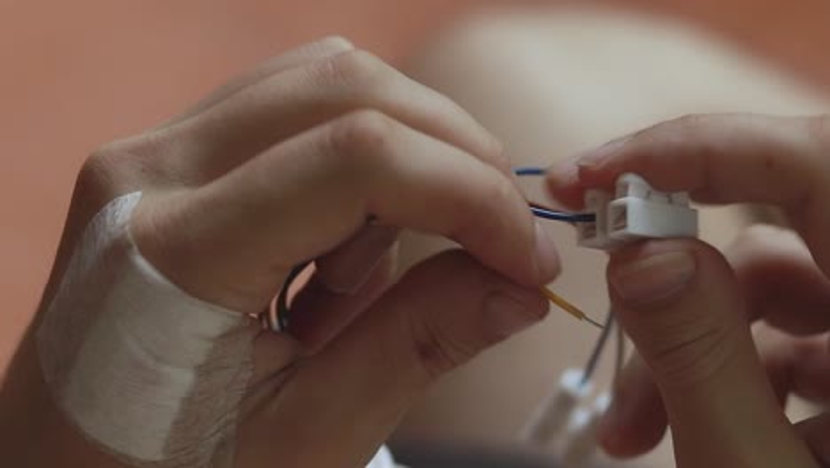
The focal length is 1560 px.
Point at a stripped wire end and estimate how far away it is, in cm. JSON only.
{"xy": [568, 307], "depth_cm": 32.1}
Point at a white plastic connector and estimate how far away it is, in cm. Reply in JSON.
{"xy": [635, 215], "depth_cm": 31.0}
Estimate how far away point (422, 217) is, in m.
0.300
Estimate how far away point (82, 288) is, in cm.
31.1
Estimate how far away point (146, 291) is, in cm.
29.8
